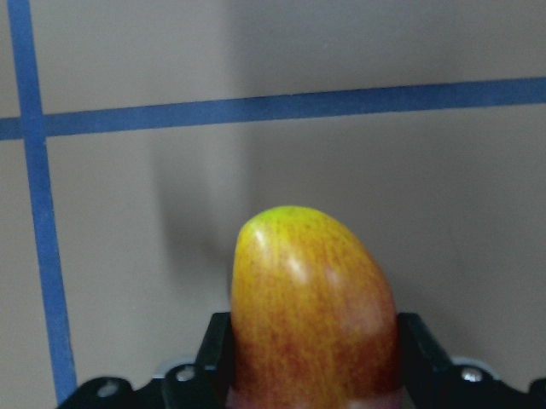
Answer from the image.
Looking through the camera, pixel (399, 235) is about 0.169 m away.
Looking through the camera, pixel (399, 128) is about 0.162 m away.
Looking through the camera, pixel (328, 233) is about 0.143 m away.
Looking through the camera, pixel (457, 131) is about 0.161 m away.
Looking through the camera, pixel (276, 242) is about 0.139 m away.
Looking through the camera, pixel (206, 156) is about 0.170 m away.
